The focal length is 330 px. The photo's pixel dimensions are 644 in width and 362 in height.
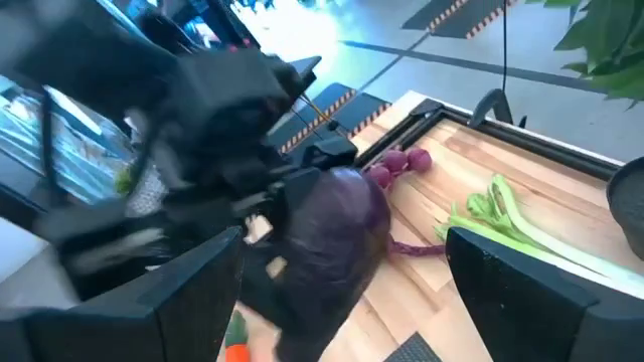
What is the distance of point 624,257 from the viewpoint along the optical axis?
15.91 inches

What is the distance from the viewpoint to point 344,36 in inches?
154.93

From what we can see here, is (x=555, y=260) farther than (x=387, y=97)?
No

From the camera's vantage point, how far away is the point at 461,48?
8.203 ft

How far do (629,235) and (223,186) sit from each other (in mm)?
446

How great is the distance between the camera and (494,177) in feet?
1.810

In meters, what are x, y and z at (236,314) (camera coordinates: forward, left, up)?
(0.651, 0.166, -0.263)

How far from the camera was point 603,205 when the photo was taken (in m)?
0.457

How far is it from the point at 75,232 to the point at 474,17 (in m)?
3.264

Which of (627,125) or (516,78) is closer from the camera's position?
(627,125)

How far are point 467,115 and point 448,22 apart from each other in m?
2.674

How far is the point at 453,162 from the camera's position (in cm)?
66.0

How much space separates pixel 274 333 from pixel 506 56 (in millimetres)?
2370

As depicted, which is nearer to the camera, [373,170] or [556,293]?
[556,293]

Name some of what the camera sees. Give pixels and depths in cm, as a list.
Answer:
- eggplant [337,236]: 16.6 cm

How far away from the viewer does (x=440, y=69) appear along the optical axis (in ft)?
8.050

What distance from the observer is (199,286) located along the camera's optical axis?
7.3 centimetres

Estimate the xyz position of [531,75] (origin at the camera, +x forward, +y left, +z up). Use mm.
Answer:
(1948, -1282, 649)
